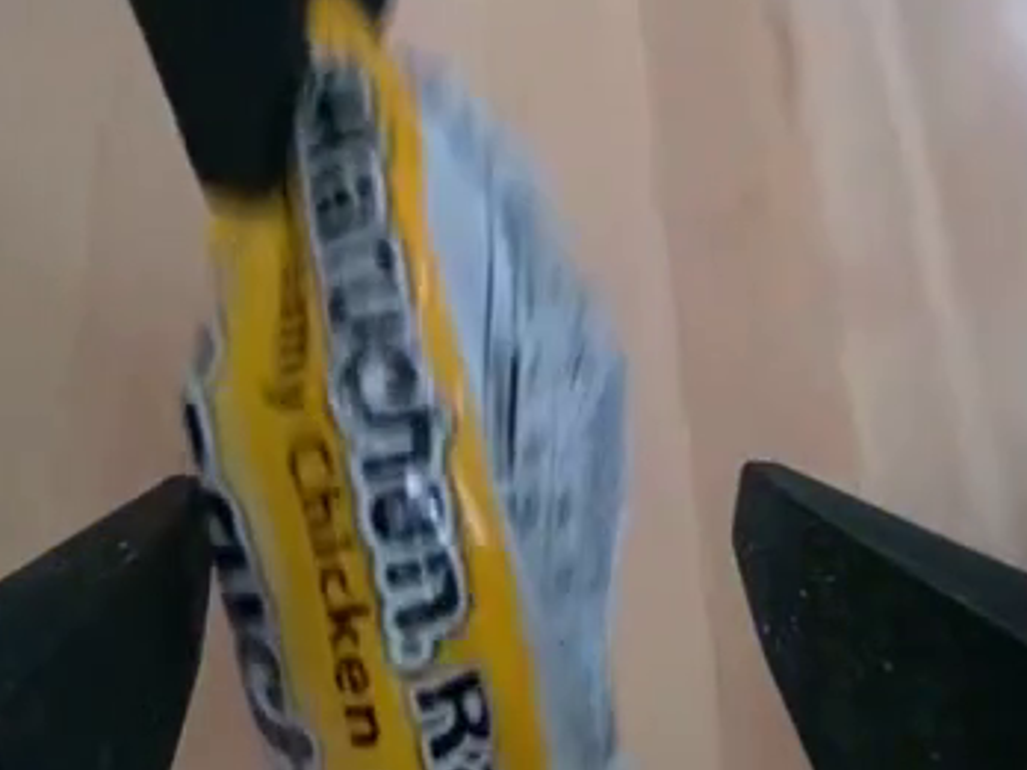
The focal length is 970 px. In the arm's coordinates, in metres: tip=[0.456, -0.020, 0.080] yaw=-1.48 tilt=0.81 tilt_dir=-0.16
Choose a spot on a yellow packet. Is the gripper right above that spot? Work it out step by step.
Yellow packet: at (391, 547)
Spot straight below the gripper: (465, 535)
Error right in the image ≈ -0.013 m
Error up in the image ≈ -0.006 m
Image right, in the arm's axes = (cos(yaw), sin(yaw)) = (cos(-1.48), sin(-1.48)) = (0.091, -0.996)
Image up, in the arm's axes = (-sin(yaw), cos(yaw)) = (0.996, 0.091)
Move = error right × image right + error up × image up = -0.013 × (0.091, -0.996) + (-0.006) × (0.996, 0.091) = (-0.007, 0.012) m
Goal = tip + move = (0.456, -0.020) + (-0.007, 0.012) = (0.449, -0.008) m
Length of the move = √((-0.007)² + 0.012²) = 0.014 m
Lined up (within 0.02 m)? 0.014 < 0.02, so yes
